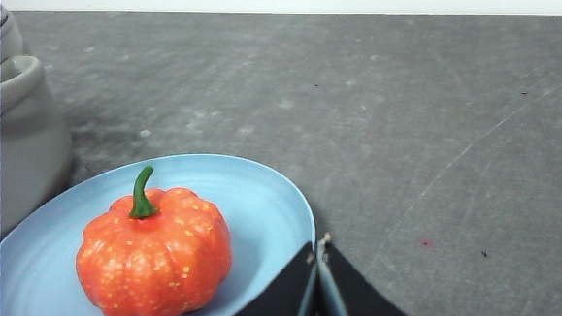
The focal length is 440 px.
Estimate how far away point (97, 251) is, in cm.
22.6
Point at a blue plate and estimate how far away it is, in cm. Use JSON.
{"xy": [262, 207], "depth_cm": 32.4}
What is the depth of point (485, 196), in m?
0.330
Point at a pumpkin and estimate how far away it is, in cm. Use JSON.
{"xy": [154, 253], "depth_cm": 22.4}
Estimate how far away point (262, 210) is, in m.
0.323
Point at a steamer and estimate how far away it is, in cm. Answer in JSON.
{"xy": [30, 142], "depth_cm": 29.0}
